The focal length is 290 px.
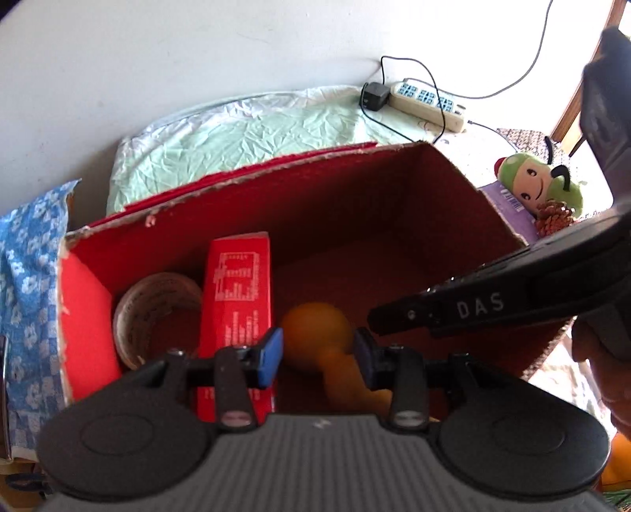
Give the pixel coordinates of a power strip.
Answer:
[428,102]

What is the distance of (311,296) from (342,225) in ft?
0.238

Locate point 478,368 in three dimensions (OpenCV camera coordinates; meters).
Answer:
(0.050, 0.035, 0.082)

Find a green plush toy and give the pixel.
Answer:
(540, 185)

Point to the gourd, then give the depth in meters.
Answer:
[315, 331], 0.198 meters

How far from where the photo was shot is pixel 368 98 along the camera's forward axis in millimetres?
489

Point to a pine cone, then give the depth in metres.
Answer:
(555, 218), 0.244 metres

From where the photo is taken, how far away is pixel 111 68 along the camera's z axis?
29.8cm

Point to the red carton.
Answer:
(237, 299)

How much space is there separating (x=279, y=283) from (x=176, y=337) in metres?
0.111

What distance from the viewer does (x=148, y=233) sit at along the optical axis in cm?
16.7

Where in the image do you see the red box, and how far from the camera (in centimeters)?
[276, 170], 18.4 centimeters

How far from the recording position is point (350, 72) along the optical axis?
51.7 centimetres

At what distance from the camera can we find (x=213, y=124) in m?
0.423

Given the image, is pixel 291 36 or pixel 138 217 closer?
pixel 138 217

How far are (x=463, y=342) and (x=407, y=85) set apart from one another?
1.793 ft

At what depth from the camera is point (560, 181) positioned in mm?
263

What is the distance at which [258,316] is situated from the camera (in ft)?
0.567

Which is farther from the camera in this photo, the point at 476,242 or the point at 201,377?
the point at 476,242

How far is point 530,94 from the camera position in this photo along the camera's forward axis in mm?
770

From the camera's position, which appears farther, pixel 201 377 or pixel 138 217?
pixel 138 217

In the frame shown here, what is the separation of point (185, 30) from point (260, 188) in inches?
15.20

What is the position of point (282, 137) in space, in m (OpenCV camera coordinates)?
(-0.066, -0.191, 0.421)
